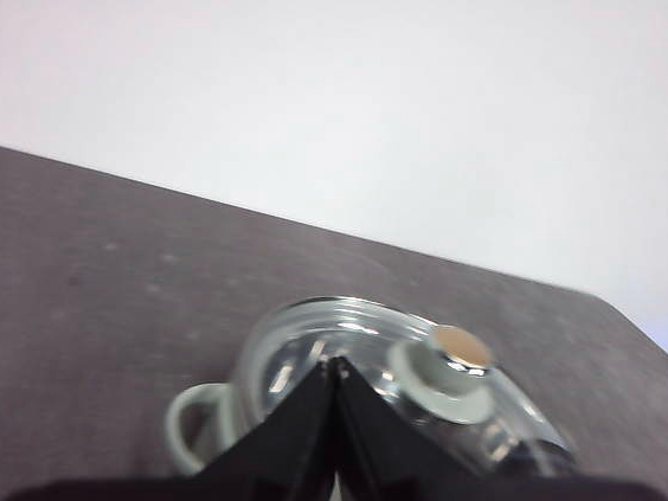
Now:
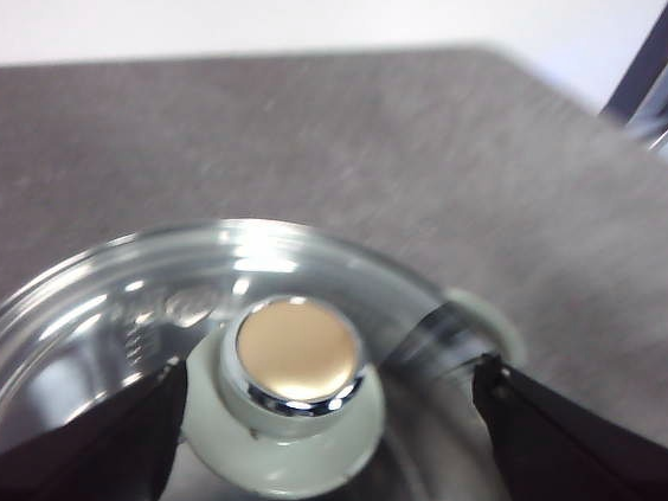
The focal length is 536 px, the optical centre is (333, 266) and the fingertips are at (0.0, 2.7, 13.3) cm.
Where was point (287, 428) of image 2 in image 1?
[448, 380]
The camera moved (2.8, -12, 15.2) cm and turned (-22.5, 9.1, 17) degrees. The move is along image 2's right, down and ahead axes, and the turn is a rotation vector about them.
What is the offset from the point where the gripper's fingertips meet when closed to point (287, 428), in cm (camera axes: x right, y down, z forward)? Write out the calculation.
Match in image 1: (448, 380)
Lens distortion: small
With the camera's turn undone = (448, 380) rotated by (22.5, -9.1, -17) degrees = (358, 144)
Parallax in y = 144 − 428 = -284 px
Pixels from centre = 144 − 266 = -122 px
Depth = (focal length × move down − pixels from centre × move ahead) / parallax = (536 × (-12) − (-122) × 15.2) / (-284) = (-6432 − (-1854.4)) / (-284) = -4577.6 / (-284) = 16.1 cm
Right of the camera = (x − centre x) × depth / focal length = (287 − 333) × 16.1 / 536 = -1.4 cm
Down from the camera = (y − centre y) × depth / focal length = (428 − 266) × 16.1 / 536 = 4.9 cm
From the fingertips = (right, down, depth) − fingertips = (-1.4, 4.9, 16.1) − (0.0, 2.7, 13.3) = (-1.4, 2.2, 2.8) cm
Between the fingers? no
